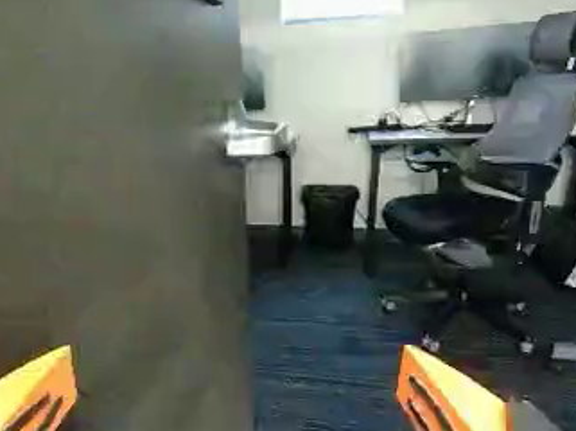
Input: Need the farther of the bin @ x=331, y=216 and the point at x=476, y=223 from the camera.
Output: bin @ x=331, y=216
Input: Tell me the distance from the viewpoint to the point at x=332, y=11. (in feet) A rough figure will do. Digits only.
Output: 9
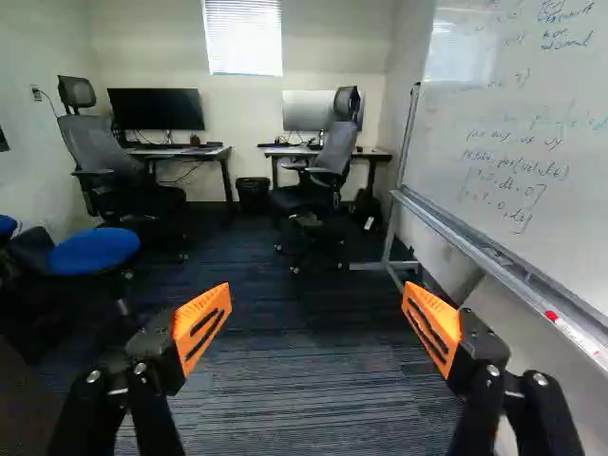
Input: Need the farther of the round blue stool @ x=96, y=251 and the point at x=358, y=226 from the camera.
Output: point at x=358, y=226
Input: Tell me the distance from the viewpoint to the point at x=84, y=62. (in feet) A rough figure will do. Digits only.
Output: 7
